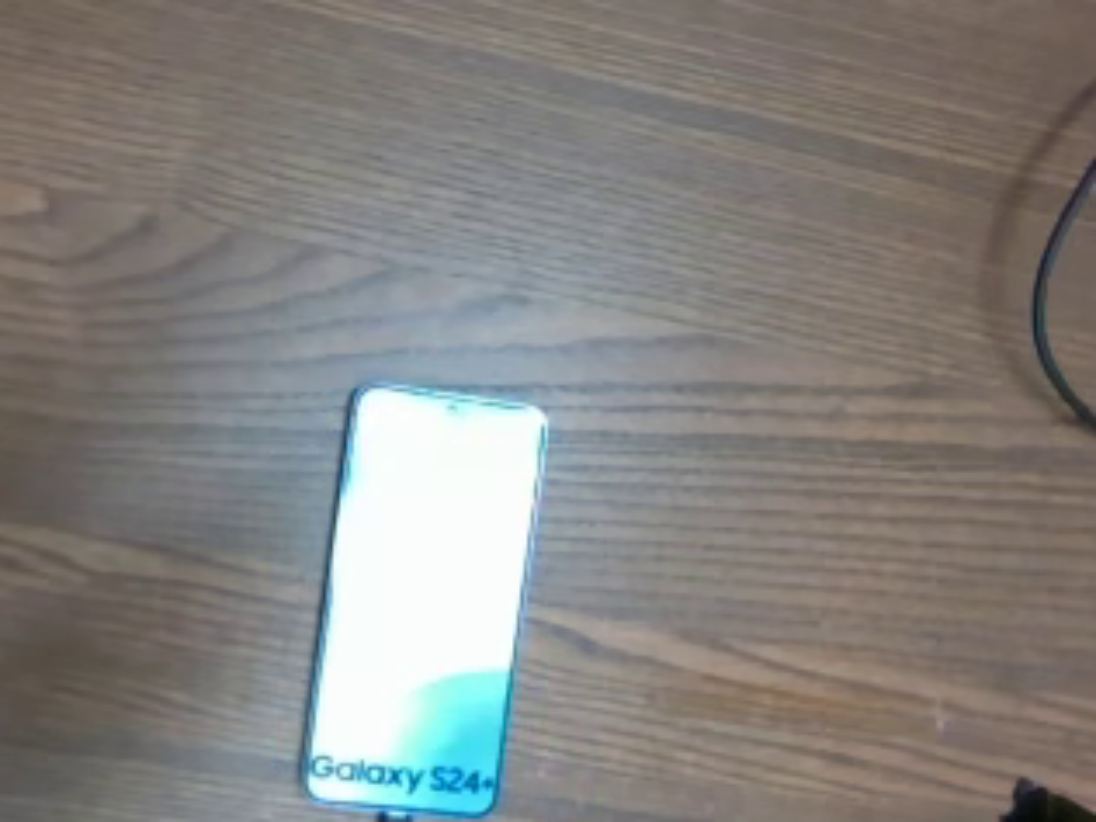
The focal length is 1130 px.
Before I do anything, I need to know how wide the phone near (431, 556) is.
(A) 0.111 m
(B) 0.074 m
B
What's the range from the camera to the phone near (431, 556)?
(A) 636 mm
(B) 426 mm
B
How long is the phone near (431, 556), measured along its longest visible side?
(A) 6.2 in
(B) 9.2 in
A
